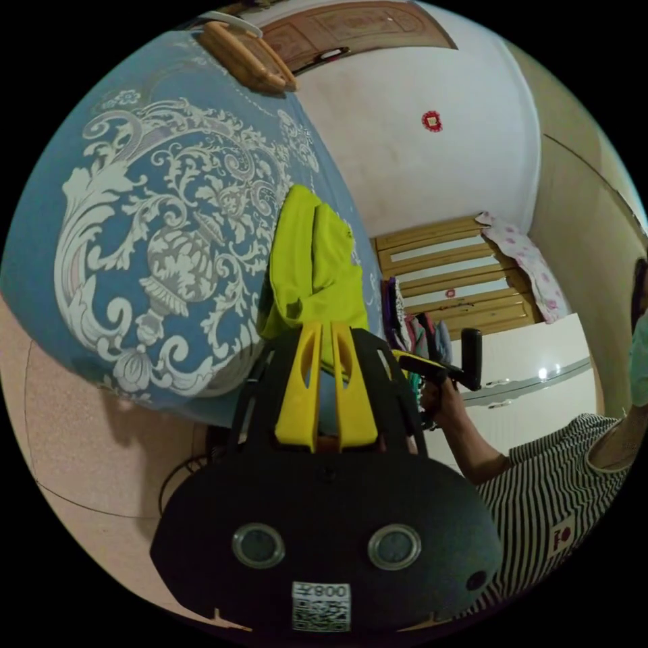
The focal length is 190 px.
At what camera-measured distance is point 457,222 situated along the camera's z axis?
2.260 metres

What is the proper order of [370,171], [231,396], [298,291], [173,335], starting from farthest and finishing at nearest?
[370,171]
[298,291]
[231,396]
[173,335]

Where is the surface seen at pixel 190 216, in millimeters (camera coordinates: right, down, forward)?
(-136, -113, 140)

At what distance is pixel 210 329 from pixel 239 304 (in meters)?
0.049

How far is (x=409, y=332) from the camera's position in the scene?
4.692 ft

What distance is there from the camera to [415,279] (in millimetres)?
2281

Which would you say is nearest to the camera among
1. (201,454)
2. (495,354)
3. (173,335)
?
(173,335)

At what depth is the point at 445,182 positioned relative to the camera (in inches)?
71.51

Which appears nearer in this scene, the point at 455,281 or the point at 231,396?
the point at 231,396

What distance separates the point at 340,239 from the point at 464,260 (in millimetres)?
2515

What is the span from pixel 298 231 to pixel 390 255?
2.696 metres

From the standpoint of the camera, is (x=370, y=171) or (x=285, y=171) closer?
(x=285, y=171)

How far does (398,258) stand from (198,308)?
2.847 m

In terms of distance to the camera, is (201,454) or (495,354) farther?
(495,354)

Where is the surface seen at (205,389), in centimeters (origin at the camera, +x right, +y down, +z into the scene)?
(-10.5, 5.2, 14.0)

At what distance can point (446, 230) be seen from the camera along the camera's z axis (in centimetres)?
231.8

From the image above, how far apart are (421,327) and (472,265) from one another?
56.75 inches

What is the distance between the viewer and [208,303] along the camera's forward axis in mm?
156

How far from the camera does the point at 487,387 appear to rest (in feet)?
4.337

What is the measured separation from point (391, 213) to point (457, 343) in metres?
2.092

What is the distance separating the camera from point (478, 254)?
1.936 m

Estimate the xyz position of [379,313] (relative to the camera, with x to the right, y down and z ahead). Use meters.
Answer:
(0.275, -0.084, 0.970)

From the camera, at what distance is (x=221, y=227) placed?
17.8cm
